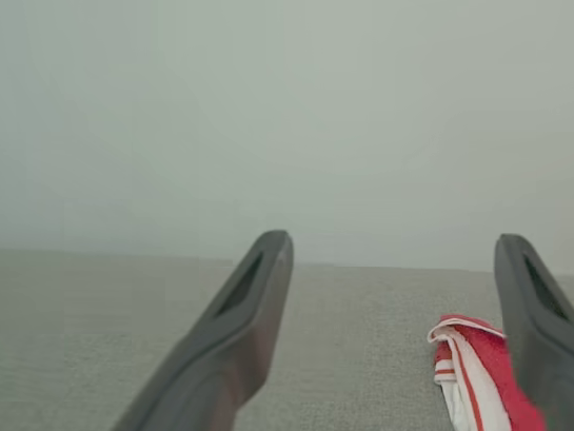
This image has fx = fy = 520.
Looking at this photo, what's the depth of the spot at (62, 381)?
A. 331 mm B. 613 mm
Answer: A
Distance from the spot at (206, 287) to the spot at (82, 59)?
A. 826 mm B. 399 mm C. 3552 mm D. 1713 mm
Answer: B
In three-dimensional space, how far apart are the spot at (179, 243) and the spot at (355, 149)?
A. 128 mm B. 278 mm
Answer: B
